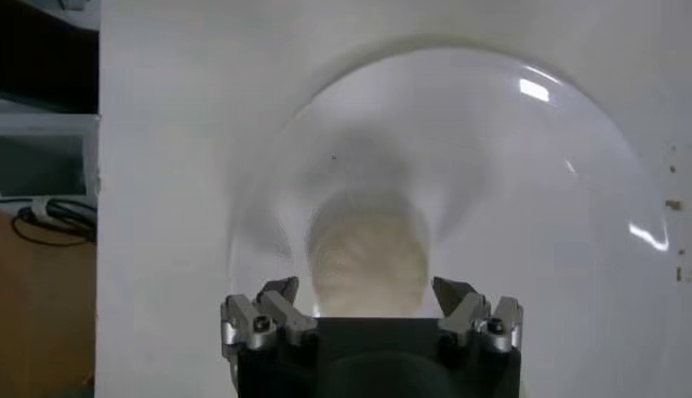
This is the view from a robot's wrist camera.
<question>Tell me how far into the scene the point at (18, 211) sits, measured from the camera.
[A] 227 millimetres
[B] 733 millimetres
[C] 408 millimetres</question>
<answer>B</answer>
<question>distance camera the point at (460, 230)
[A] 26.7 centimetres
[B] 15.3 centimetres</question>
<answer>A</answer>
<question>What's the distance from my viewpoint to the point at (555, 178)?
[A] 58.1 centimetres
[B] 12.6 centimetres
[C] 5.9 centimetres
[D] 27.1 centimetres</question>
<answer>D</answer>
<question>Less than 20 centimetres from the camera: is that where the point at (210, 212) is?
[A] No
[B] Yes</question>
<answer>A</answer>
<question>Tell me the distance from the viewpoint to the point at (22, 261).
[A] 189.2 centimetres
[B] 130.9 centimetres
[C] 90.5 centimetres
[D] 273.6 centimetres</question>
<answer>C</answer>
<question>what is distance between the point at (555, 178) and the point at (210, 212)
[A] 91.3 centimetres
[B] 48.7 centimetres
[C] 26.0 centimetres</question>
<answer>C</answer>
